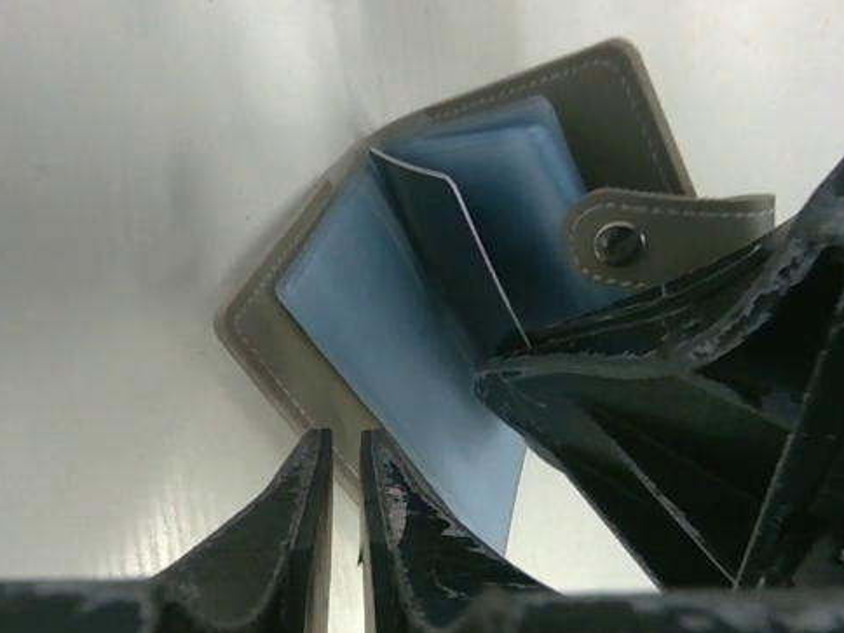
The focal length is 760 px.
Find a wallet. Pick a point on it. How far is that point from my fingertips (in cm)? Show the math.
Where the fingertips would meet: pixel (345, 445), depth ≈ 14.9 cm
Wallet: pixel (438, 253), depth ≈ 18.2 cm
Ahead = object depth - fingertip depth = 18.2 - 14.9 = 3.3 cm
Right of the fingertips ≈ 2.2 cm
Down from the fingertips ≈ -4.2 cm
Distance = √(ahead² + right² + down²) = √(3.3² + 2.2² + (-4.2)²) = 5.8 cm
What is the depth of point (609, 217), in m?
0.15
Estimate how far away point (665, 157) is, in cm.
15.1
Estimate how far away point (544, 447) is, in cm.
17.5
